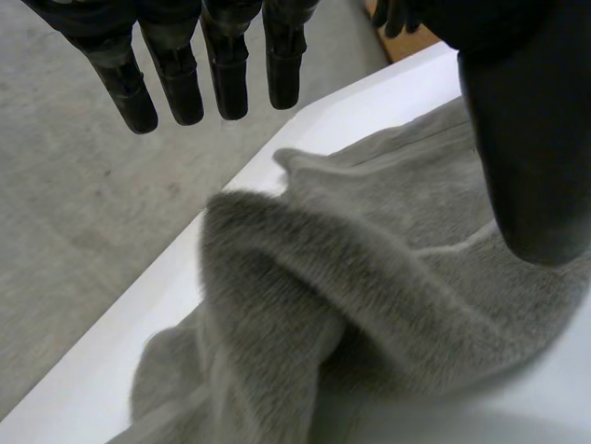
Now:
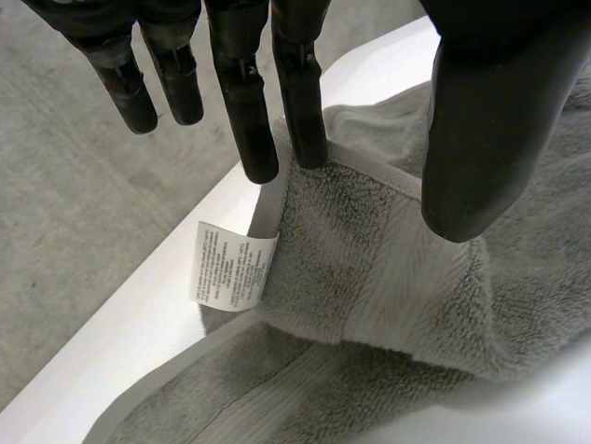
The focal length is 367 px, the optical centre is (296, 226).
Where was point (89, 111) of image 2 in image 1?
[27, 169]
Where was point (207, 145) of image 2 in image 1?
[161, 201]
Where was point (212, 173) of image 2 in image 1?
[166, 231]
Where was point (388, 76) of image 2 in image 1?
[343, 128]
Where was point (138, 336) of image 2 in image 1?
[63, 430]
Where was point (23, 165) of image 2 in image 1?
out of view
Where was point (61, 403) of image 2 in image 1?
out of view
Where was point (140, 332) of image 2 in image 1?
[66, 425]
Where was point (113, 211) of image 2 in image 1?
[51, 276]
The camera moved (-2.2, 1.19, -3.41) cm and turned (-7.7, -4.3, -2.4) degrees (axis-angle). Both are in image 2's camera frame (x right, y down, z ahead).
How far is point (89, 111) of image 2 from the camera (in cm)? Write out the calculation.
Match in image 1: (27, 169)
Lens distortion: small
With the camera's turn undone = (27, 169) rotated by (7.7, 4.3, 2.4) degrees = (63, 111)
Shift in x = 63 - 89 = -26 px
Pixels from centre = 63 - 296 = -233 px
Depth = (focal length * move right - pixels from centre * move ahead) / shift = (367 * (-2.2) - (-233) * (-3.41)) / (-26) = (-807.4 - 794.53) / (-26) = -1601.93 / (-26) = 61.6 cm
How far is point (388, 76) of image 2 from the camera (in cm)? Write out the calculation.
Match in image 1: (343, 128)
Lens distortion: small
With the camera's turn undone = (343, 128) rotated by (7.7, 4.3, 2.4) degrees = (380, 74)
Shift in x = 380 - 388 = -8 px, too small to triangulate
Depth by eye ≈ 61.5 cm
